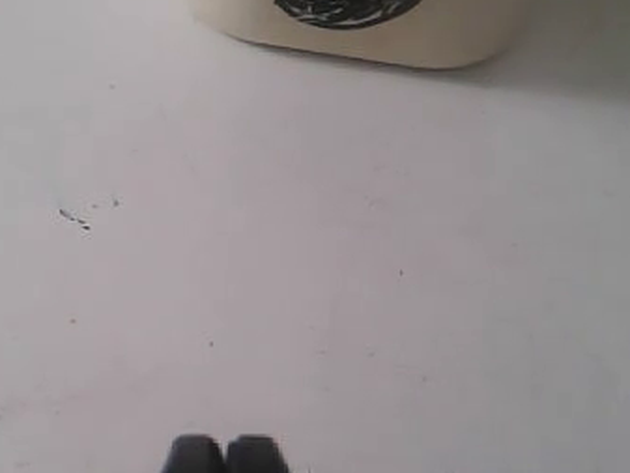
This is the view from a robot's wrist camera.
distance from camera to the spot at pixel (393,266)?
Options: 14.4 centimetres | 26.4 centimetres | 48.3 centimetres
26.4 centimetres
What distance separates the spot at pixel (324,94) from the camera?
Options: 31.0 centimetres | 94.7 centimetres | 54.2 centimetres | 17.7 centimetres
31.0 centimetres
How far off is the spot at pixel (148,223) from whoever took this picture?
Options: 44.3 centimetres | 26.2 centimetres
26.2 centimetres
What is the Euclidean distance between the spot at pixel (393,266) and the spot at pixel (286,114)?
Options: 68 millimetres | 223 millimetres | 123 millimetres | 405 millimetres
68 millimetres
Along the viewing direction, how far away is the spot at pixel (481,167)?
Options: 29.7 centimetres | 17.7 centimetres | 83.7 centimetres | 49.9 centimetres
29.7 centimetres
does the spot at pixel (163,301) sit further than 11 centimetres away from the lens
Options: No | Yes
Yes
